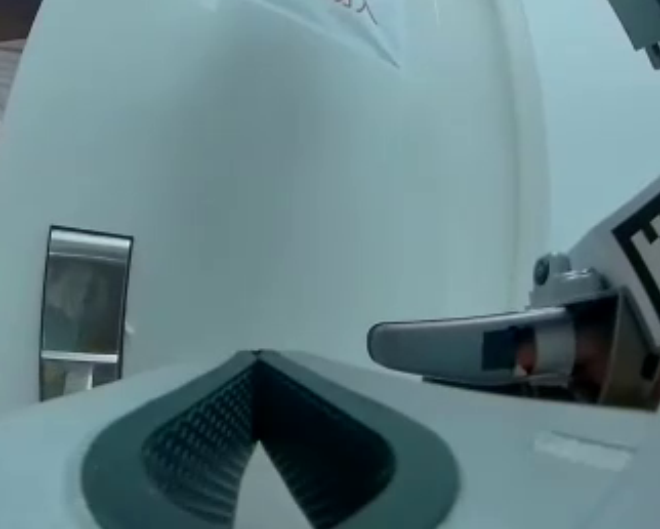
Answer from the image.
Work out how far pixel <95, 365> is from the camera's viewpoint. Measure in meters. 0.21 meters
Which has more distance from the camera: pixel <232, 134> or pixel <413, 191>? pixel <413, 191>
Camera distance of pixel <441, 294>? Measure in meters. 0.49 meters
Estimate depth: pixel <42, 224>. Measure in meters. 0.17 meters
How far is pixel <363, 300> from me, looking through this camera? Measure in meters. 0.39 meters
